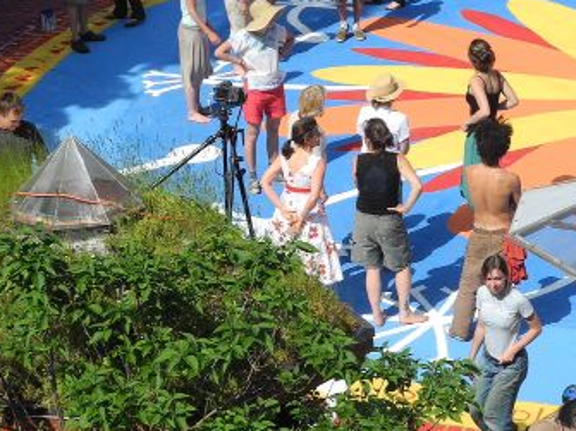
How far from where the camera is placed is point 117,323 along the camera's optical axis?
8269 millimetres

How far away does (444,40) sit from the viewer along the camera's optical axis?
18.3m

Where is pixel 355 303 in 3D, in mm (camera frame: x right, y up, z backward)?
(505, -660, -13289)

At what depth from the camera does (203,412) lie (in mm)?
8183

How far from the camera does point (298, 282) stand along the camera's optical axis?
11.3 meters

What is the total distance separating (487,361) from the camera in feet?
35.2

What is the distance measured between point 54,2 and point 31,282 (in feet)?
40.3

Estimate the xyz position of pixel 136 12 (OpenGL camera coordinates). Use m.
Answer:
(-1.63, 2.20, -19.27)

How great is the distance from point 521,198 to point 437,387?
3123 mm

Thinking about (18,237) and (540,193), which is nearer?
(18,237)

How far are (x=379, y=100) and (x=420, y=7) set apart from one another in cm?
619

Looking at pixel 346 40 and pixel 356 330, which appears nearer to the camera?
pixel 356 330

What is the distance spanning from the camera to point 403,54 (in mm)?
17984

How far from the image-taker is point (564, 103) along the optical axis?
1658 centimetres

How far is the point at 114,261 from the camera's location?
8.35 meters

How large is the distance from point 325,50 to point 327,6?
147cm

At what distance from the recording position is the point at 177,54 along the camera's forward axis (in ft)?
60.7

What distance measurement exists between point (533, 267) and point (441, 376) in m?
5.77

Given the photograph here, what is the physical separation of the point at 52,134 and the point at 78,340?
836 cm

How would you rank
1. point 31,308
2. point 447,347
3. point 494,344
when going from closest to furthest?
point 31,308 → point 494,344 → point 447,347

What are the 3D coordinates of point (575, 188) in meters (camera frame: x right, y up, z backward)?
(1.73, 0.17, -10.57)

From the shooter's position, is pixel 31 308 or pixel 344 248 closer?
pixel 31 308

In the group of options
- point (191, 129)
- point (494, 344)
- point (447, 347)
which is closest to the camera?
point (494, 344)
